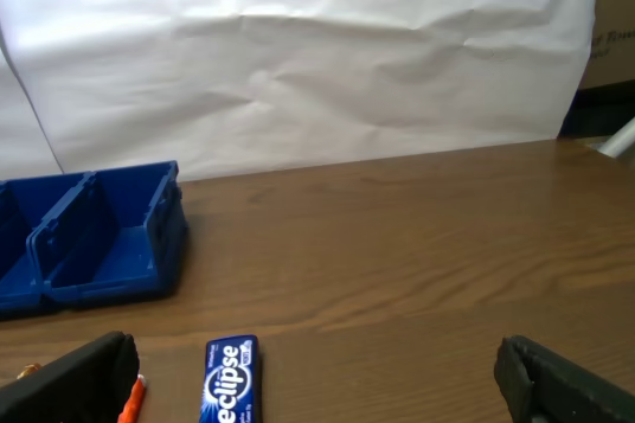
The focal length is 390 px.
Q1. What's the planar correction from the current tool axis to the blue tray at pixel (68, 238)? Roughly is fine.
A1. The gripper should go 25 cm to the left and 12 cm down.

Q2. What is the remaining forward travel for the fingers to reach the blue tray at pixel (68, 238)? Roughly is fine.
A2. Approximately 24 cm.

